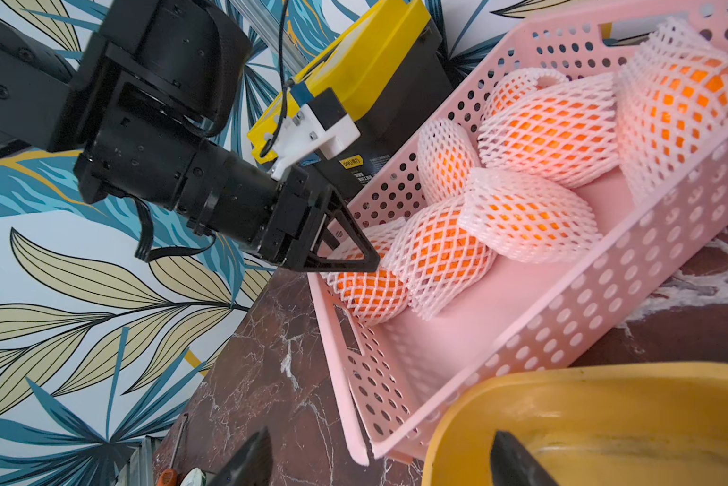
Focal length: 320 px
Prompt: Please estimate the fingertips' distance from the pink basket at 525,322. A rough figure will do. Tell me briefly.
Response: Estimated at 10 cm.

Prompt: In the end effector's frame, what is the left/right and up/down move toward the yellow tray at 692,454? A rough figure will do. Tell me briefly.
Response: You'd go 15 cm to the right and 6 cm down.

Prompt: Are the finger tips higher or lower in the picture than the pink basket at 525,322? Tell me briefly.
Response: The finger tips are lower in the picture.

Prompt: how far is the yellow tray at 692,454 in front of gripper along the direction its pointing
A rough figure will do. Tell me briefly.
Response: Approx. 4 cm.

